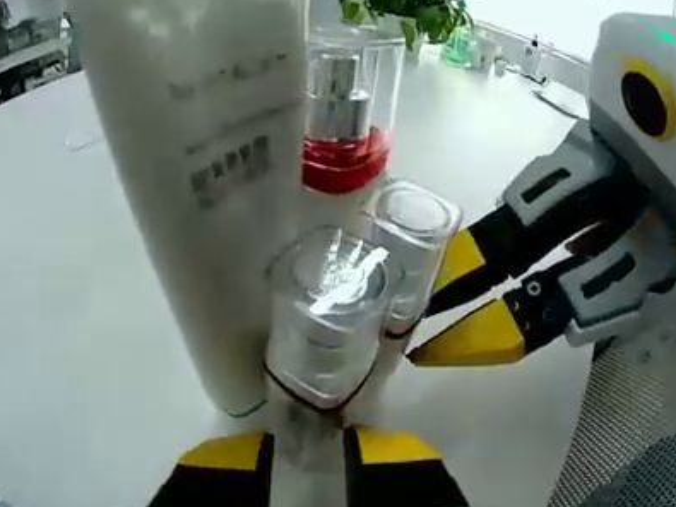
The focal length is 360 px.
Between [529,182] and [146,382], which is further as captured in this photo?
[146,382]

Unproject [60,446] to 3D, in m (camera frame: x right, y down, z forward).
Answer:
(-0.142, 0.102, 0.127)

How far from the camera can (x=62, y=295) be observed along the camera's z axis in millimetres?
201

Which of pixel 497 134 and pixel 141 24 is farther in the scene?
pixel 497 134

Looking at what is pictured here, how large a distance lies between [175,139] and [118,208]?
0.280 meters

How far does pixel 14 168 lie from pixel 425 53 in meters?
1.232

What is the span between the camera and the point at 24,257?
0.220 metres

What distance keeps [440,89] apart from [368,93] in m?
0.705

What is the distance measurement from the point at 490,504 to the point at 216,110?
20.7 cm

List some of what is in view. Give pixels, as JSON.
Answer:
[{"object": "slimmer clear-capped bottle", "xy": [408, 261]}]

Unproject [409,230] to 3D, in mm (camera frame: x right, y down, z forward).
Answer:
(20, -7, 101)

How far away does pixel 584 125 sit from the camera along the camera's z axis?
0.134 metres

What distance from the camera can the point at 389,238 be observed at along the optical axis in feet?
0.333

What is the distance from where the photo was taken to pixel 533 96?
0.928m

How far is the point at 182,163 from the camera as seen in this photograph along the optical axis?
62 millimetres

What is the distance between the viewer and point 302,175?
10.0 centimetres

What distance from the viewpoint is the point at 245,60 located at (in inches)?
2.54

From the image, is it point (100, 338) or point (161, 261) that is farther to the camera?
point (100, 338)
